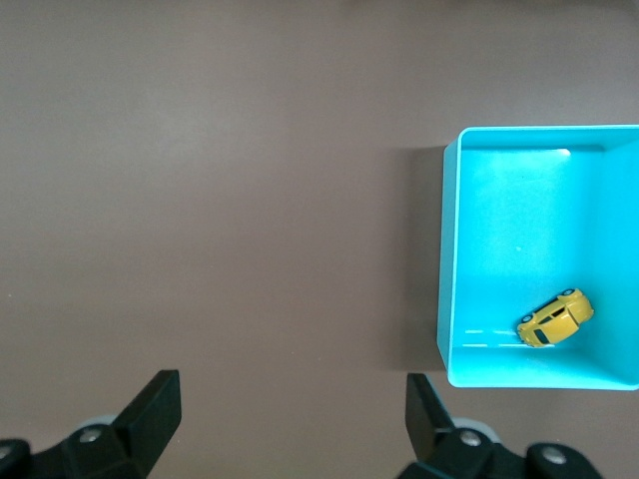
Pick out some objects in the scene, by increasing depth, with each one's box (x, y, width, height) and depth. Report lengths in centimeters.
yellow toy car: [517, 289, 77, 58], 53.7 cm
blue plastic bin: [437, 126, 202, 264], 55.3 cm

